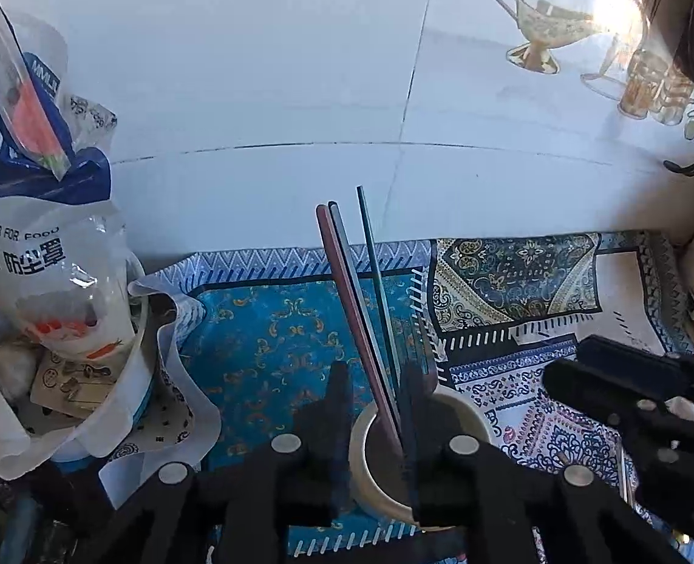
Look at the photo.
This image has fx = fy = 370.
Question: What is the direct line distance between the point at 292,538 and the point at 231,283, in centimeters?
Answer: The distance is about 23.2 cm.

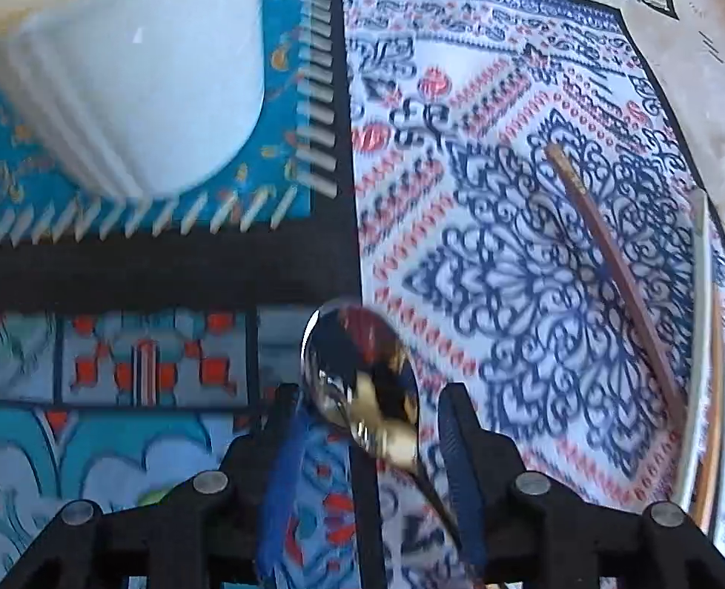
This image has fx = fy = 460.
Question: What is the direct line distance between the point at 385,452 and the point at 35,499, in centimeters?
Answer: The distance is about 11.4 cm.

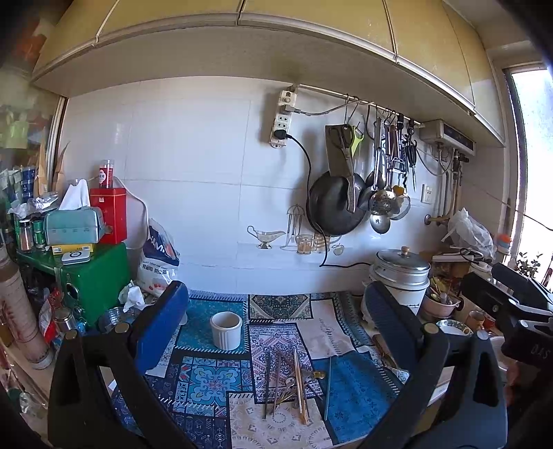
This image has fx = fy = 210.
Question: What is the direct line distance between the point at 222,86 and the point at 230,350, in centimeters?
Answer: The distance is about 84.7 cm.

